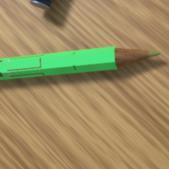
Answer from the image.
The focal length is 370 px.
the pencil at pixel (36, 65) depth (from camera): 152 millimetres
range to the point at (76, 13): 159 millimetres
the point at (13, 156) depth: 160 millimetres
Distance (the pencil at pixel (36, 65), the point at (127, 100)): 40 millimetres
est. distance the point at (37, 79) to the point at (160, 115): 54 millimetres
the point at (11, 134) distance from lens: 161 millimetres
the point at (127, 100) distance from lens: 151 millimetres
